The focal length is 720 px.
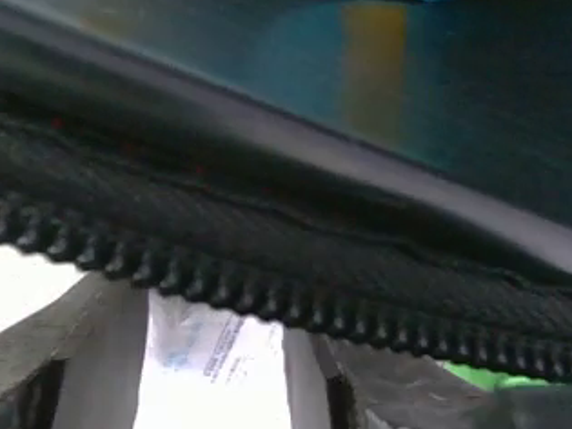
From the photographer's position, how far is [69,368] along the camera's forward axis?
0.08m

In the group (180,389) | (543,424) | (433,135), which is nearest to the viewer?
(543,424)

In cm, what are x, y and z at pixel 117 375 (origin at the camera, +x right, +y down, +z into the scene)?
(-2.3, 2.2, 9.7)

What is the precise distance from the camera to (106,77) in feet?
0.14

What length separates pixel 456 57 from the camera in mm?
84

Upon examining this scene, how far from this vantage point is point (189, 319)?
0.16 meters

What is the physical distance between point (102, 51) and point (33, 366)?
0.05 meters

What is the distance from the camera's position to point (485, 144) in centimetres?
6.1

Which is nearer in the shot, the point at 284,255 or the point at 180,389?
the point at 284,255

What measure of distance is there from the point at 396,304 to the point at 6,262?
117mm

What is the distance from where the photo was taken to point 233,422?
18.8cm

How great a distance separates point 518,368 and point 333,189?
0.02 meters

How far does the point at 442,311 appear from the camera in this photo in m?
0.05

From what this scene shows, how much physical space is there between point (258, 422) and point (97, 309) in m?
0.10

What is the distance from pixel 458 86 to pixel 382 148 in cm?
2.9

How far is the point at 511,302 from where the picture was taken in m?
0.05

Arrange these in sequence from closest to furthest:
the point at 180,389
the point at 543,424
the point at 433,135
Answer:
1. the point at 543,424
2. the point at 433,135
3. the point at 180,389

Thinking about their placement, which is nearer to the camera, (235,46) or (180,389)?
(235,46)

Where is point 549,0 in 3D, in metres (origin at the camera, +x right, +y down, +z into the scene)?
(0.041, -0.033, 0.112)

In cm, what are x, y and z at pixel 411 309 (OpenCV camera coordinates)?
(0.9, 0.7, 5.2)

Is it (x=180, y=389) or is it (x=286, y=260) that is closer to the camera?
(x=286, y=260)

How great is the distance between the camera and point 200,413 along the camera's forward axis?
0.18 m

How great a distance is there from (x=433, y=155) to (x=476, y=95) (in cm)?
2.4
